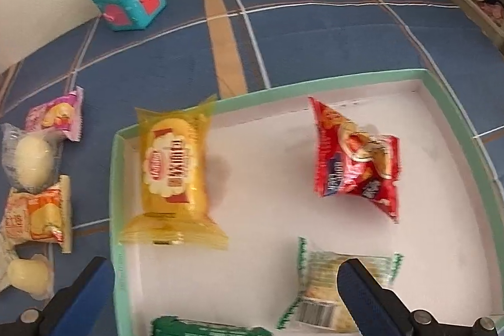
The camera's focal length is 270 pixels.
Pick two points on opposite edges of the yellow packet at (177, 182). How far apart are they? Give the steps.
True span ≈ 9.3 cm
Endpoints: (173, 243), (182, 110)
Apparent span = √((182 - 173)² + (243 - 110)²) = 133 px
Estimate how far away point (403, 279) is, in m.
0.152
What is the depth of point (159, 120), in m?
0.185
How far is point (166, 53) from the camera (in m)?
0.284
